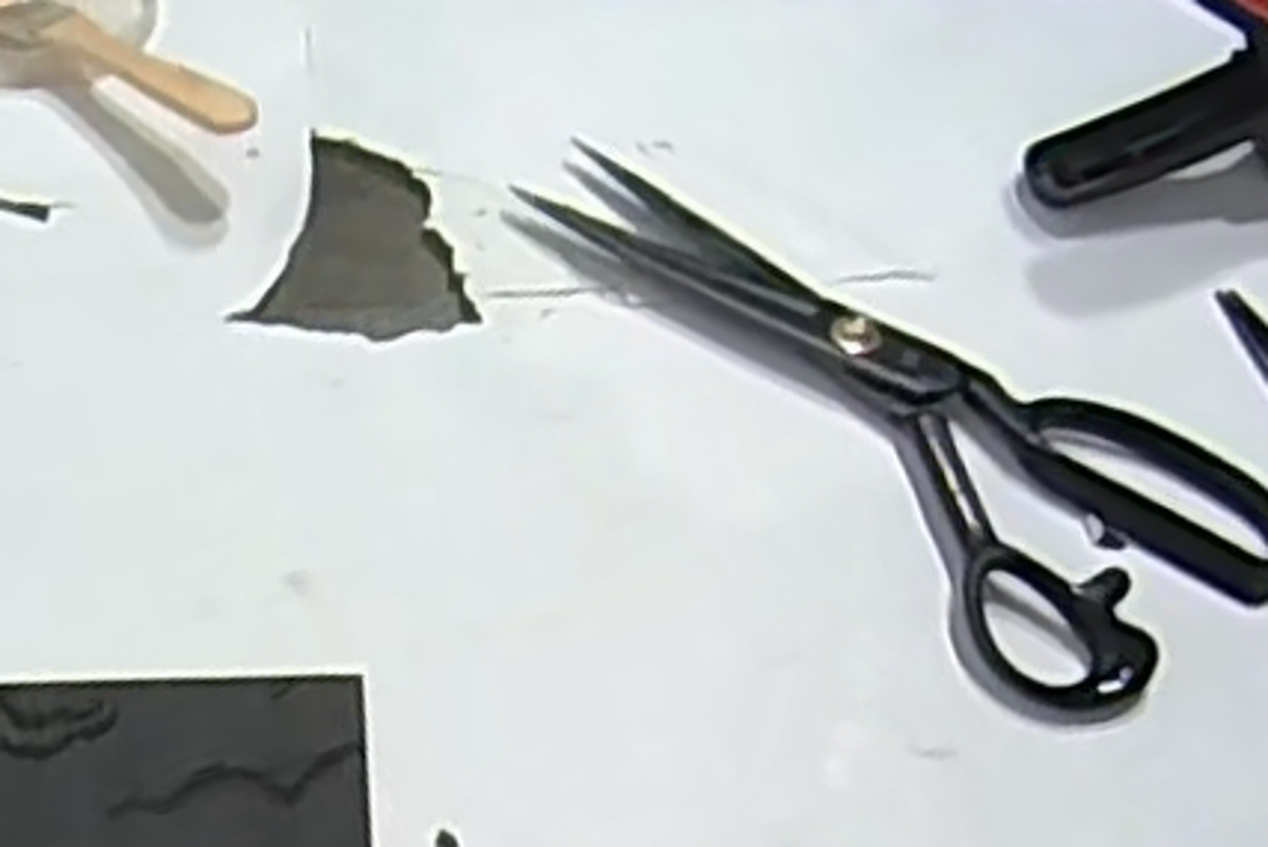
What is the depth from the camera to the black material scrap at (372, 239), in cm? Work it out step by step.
Edges: (237, 315), (478, 315)
Real size across the view ~ 7.7 cm
Apparent size = 478 - 237 = 241 px
Focal length ~ 1800 px
Distance = focal length * real size / apparent size = 1800 * 7.7 / 241 = 57.5 cm
